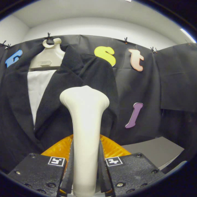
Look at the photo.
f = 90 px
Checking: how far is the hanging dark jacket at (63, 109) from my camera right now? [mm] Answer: 196
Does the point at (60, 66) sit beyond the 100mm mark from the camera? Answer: Yes
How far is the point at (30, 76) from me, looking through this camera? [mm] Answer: 186
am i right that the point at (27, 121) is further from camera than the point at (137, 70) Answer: No
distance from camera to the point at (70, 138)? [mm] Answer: 116
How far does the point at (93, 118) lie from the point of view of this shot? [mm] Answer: 123
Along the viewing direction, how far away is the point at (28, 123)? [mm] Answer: 165
